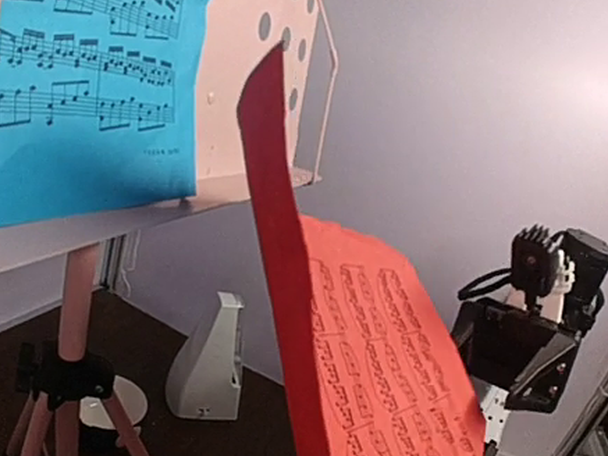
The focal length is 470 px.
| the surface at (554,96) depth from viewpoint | 666 mm. |
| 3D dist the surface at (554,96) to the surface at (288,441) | 702 mm. |
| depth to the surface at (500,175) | 717 mm. |
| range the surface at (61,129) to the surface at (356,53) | 691 mm. |
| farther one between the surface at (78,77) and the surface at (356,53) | The surface at (356,53). |
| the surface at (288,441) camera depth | 689 mm. |
